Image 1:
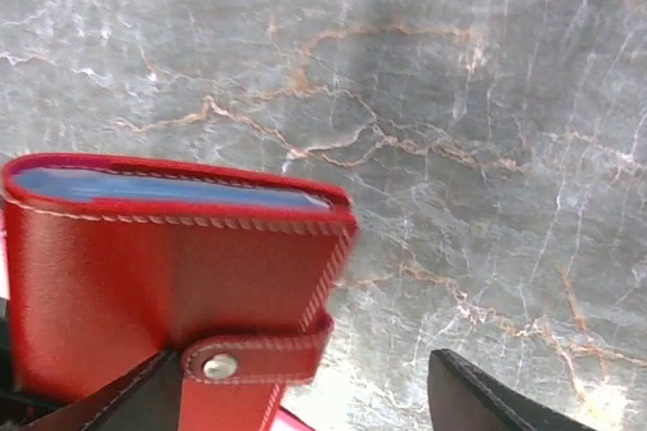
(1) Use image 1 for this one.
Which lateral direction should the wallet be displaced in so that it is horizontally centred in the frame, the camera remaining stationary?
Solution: right
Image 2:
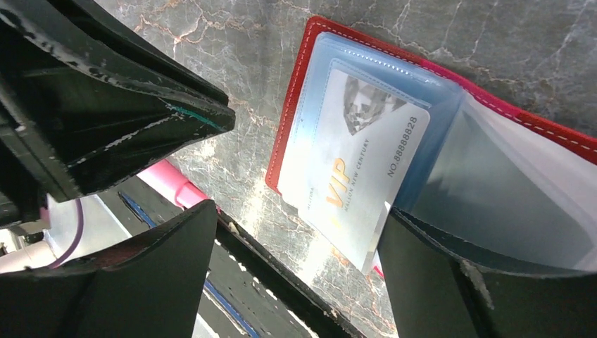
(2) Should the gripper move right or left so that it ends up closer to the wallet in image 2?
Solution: right
